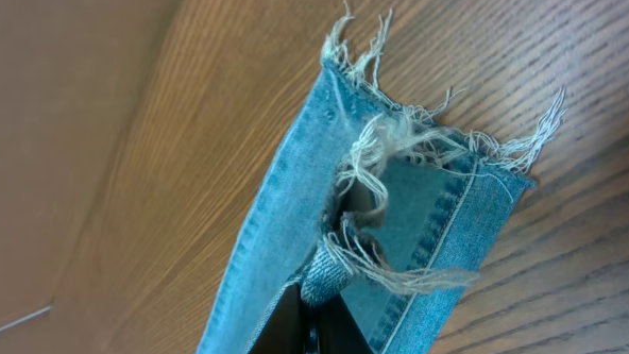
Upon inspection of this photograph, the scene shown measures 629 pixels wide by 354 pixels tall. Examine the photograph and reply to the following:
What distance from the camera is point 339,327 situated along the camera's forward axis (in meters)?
0.067

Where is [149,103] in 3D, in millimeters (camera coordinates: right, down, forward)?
(-166, -74, 343)

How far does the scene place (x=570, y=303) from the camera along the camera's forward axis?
0.147 metres

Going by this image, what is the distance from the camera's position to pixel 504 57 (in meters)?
0.147

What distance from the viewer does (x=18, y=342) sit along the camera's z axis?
0.792m

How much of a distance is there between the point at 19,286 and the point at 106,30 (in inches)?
22.68

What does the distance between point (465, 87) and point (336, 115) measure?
0.071m

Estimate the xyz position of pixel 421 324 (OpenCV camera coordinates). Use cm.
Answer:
(5.9, 8.2, 19.0)

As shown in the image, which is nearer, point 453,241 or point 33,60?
point 453,241

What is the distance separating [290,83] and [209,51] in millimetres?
89

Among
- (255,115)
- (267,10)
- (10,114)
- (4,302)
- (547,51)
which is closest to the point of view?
(547,51)

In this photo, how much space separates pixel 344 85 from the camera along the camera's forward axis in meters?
0.195

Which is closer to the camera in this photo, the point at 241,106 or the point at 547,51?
the point at 547,51

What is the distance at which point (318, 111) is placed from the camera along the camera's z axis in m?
0.209

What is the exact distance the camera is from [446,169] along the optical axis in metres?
0.165

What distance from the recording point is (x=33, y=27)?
246 mm

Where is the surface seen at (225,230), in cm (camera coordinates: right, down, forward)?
(-7.7, 4.6, 29.7)

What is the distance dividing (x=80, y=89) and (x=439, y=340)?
355mm

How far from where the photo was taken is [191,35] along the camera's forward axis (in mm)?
280

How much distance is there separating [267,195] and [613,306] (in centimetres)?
19.2

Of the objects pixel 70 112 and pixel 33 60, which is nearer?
pixel 33 60

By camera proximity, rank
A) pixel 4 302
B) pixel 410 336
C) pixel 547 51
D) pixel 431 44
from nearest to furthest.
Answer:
1. pixel 547 51
2. pixel 431 44
3. pixel 410 336
4. pixel 4 302

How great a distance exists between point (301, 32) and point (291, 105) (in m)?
0.045
